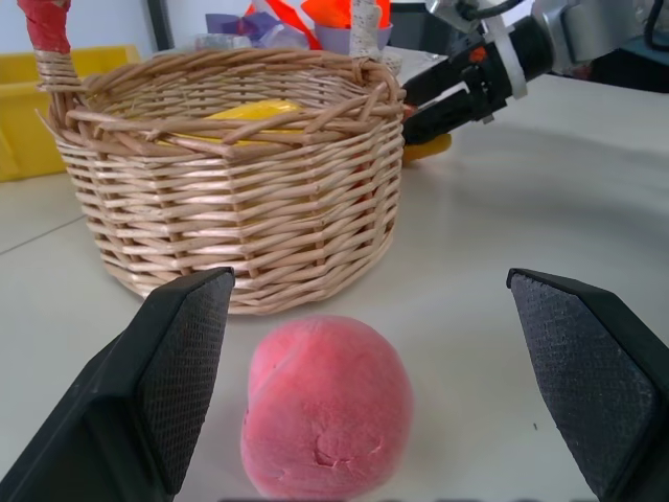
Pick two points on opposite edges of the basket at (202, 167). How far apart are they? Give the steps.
True size ≈ 17.8 cm
Edge pixels: (55, 139), (396, 205)
Apparent size = √((396 − 55)² + (205 − 139)²) = 347 px
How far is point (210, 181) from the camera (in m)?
0.174
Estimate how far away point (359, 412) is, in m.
0.127
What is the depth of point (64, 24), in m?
0.178
